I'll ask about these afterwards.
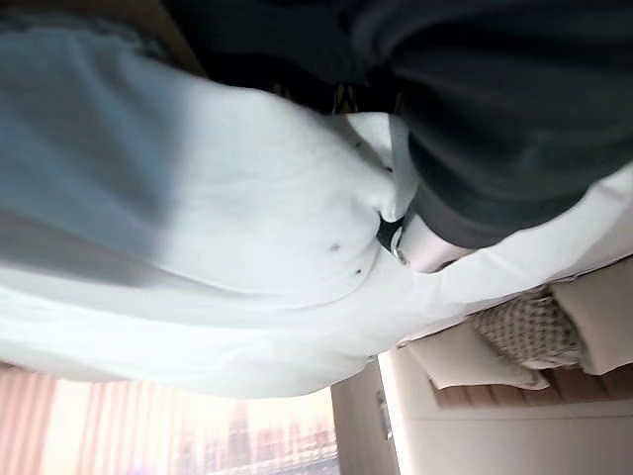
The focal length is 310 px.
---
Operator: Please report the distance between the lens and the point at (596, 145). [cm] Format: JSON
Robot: {"value_cm": 12.2}
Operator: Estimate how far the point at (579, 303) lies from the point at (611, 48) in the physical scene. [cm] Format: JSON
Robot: {"value_cm": 104.7}
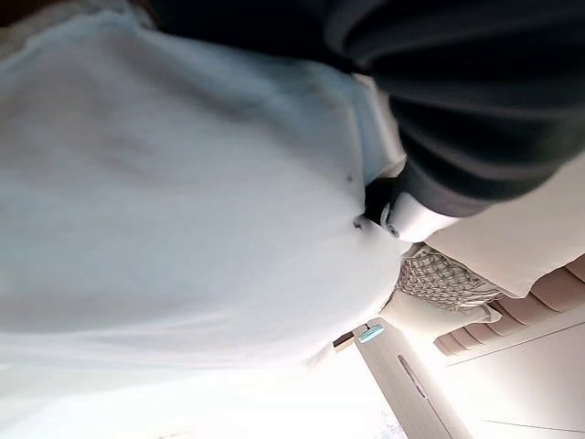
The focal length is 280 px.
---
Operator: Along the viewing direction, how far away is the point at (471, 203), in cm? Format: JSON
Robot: {"value_cm": 11.3}
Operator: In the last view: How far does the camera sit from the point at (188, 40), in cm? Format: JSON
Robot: {"value_cm": 11.2}
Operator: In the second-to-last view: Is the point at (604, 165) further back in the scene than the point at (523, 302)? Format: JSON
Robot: {"value": false}
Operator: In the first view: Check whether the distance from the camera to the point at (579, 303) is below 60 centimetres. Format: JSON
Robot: {"value": false}
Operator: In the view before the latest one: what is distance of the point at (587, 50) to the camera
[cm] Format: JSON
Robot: {"value_cm": 8.8}
